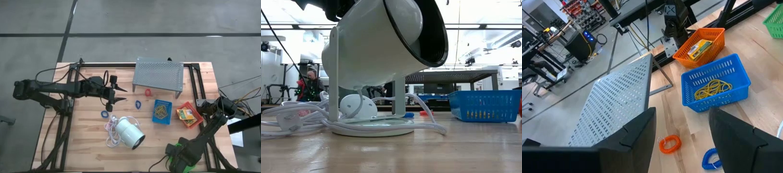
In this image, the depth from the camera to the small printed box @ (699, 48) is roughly 498 mm.
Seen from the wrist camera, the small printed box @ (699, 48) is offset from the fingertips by 83 mm right.
